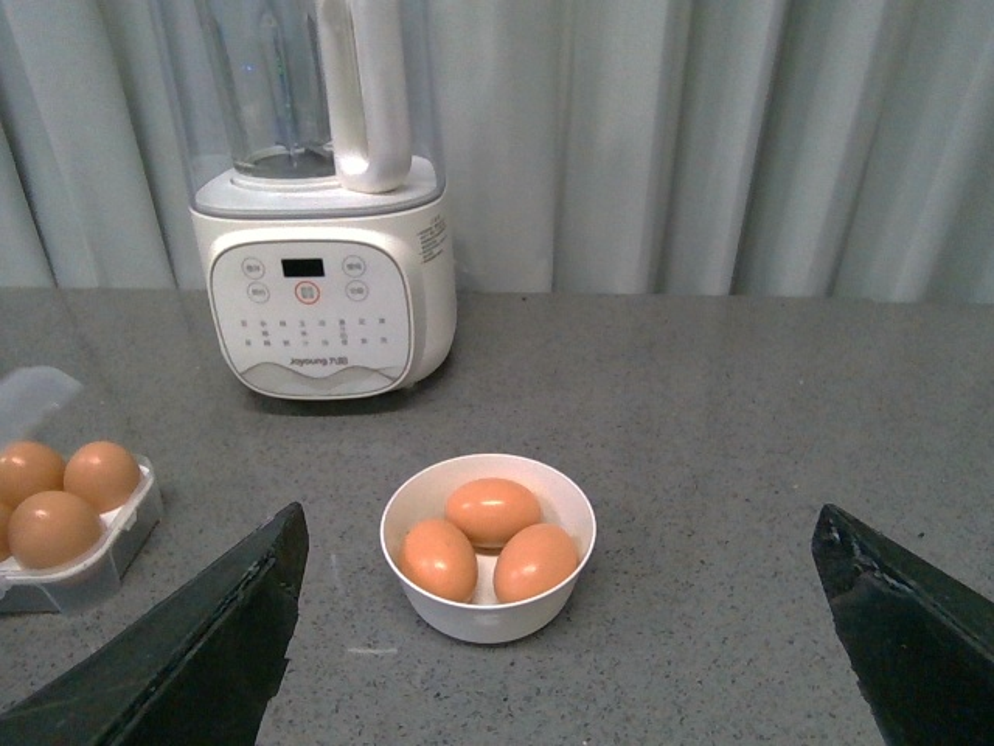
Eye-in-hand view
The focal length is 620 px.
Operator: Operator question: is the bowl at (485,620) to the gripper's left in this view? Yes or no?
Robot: yes
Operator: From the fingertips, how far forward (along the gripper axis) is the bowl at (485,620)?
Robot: 0.130 metres
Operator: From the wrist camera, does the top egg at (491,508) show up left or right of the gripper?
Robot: left
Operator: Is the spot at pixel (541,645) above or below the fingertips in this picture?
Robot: below
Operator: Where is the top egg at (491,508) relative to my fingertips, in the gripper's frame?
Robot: left: 0.013 metres / down: 0.178 metres / forward: 0.202 metres
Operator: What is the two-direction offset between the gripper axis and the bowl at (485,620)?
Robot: left: 0.015 metres / down: 0.186 metres
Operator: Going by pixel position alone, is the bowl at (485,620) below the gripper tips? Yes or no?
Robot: yes
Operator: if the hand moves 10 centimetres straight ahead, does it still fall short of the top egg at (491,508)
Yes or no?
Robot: yes
